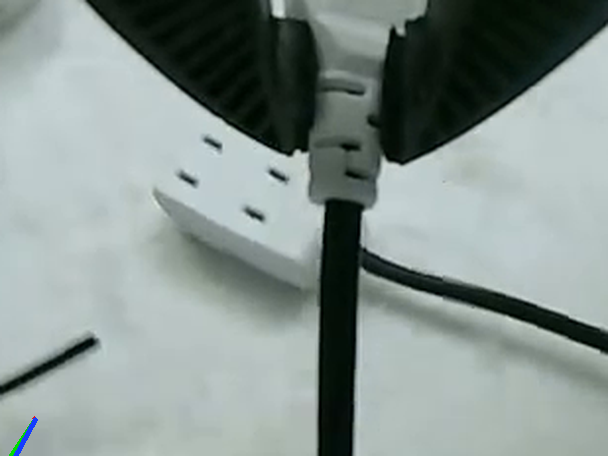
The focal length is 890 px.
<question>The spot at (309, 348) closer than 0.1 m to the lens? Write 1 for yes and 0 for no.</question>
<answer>0</answer>
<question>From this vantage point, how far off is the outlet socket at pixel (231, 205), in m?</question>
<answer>~0.246 m</answer>
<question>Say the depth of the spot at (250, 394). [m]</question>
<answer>~0.243 m</answer>
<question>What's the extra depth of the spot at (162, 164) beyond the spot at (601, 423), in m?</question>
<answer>~0.056 m</answer>
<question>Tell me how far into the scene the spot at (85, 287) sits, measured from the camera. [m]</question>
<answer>~0.266 m</answer>
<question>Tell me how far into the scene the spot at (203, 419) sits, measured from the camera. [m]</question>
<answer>~0.244 m</answer>
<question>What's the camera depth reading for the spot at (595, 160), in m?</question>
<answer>~0.247 m</answer>
